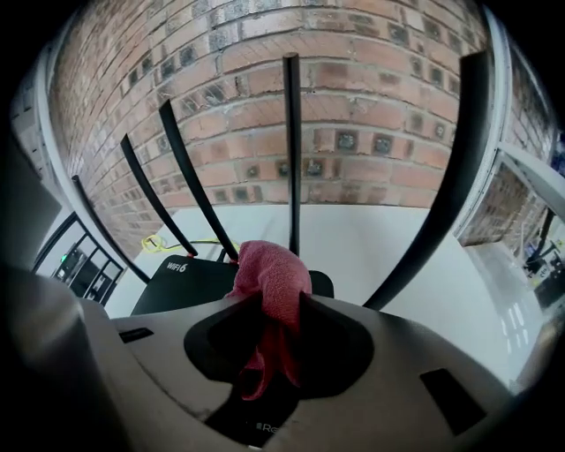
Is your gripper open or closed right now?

Closed, or nearly so

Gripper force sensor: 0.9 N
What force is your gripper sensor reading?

0.9 N

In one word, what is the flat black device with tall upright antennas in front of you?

Router

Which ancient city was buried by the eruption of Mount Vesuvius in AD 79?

Pompeii was buried by the eruption of Mount Vesuvius in AD 79.

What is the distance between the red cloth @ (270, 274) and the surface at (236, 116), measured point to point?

The estimated distance from the surface at (236, 116) to the red cloth @ (270, 274) is 30.6 centimetres.

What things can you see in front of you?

Red cloth, black router with antennas, white table, brick wall, yellow cable

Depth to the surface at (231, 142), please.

The distance between the lens and the surface at (231, 142) is 26.2 centimetres.

